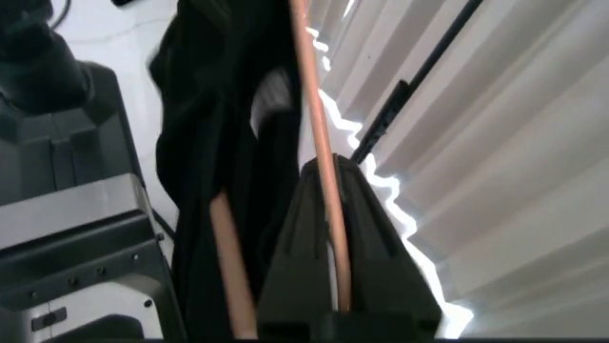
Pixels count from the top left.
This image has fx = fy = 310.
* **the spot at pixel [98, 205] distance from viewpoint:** 33.6 centimetres
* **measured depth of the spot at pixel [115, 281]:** 32.1 centimetres
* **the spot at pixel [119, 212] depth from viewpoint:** 33.9 centimetres
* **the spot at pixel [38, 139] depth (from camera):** 36.1 centimetres
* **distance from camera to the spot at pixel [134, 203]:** 35.1 centimetres
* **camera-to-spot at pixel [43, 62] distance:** 34.0 centimetres
